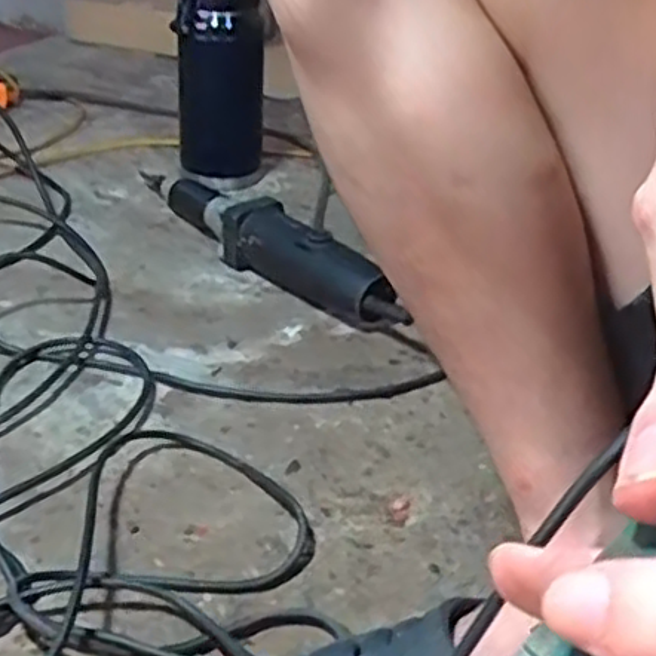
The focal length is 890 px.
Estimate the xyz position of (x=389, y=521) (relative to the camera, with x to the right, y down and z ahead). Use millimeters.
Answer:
(43, 135, 619)

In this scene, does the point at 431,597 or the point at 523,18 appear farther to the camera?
the point at 431,597

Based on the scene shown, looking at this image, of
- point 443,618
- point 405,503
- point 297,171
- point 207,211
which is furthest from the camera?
point 297,171

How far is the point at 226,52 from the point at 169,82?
336mm

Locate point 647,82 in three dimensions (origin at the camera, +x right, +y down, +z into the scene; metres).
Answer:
(0.130, -0.100, 0.364)

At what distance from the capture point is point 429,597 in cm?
56.2

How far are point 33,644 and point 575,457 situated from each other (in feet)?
1.072

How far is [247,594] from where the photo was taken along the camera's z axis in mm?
555

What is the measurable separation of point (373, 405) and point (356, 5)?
41.8 centimetres

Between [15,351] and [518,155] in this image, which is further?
[15,351]

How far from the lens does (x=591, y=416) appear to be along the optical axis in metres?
0.416

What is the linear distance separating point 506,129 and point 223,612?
341 millimetres

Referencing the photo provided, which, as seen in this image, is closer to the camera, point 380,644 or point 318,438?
point 380,644

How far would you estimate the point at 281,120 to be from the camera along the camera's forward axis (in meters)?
1.254

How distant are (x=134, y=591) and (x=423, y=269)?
0.291 metres

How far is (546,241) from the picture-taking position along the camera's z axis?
375 millimetres

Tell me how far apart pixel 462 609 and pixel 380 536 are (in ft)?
0.458

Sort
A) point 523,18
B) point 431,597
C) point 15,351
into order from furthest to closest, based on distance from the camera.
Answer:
point 15,351 → point 431,597 → point 523,18

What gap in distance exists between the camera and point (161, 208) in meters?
1.013

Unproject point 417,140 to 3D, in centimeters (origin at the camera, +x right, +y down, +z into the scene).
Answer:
(3.6, -7.6, 35.9)

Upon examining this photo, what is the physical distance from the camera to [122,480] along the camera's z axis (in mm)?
636

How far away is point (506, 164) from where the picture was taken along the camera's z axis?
0.360 metres

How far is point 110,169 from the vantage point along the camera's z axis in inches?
42.45
